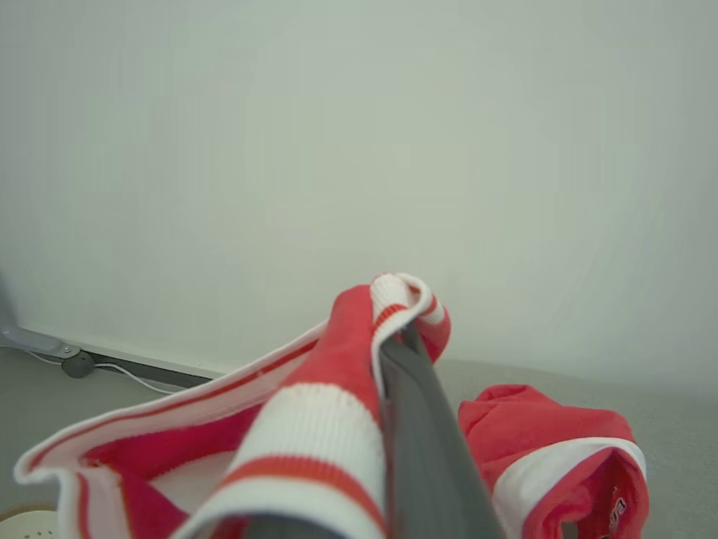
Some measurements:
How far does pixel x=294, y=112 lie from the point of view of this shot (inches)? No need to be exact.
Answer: Around 21 in.
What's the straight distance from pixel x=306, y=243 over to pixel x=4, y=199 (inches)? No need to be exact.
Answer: Around 22 in.
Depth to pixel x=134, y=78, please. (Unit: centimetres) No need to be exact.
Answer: Around 53 cm.
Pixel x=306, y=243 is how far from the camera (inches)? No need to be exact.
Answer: Around 24 in.
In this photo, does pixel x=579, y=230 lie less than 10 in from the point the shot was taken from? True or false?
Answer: False.
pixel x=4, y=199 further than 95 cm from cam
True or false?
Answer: False.
